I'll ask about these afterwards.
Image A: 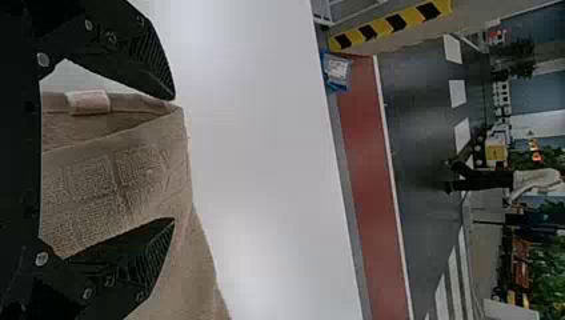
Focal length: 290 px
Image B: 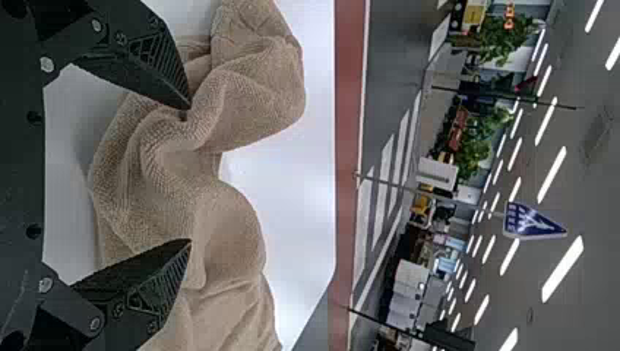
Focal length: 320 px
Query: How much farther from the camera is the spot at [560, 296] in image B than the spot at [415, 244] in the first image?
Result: 0.80 meters.
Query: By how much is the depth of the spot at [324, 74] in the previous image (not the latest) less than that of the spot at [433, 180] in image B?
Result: 5.37 meters.
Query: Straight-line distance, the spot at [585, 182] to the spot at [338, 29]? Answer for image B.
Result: 4.42 meters.
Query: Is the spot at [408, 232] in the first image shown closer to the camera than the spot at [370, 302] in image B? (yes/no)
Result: Yes.
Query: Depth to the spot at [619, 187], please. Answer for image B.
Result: 3.55 meters.
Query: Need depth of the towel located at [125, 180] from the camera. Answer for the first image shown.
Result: 0.24 meters.
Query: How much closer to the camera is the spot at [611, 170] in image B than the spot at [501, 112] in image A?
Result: 7.59 meters.
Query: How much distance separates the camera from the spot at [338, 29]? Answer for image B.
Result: 2.36 meters.
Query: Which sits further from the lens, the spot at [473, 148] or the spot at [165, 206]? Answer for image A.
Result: The spot at [473, 148].
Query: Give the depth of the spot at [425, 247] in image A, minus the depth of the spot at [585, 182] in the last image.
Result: -0.74 meters.
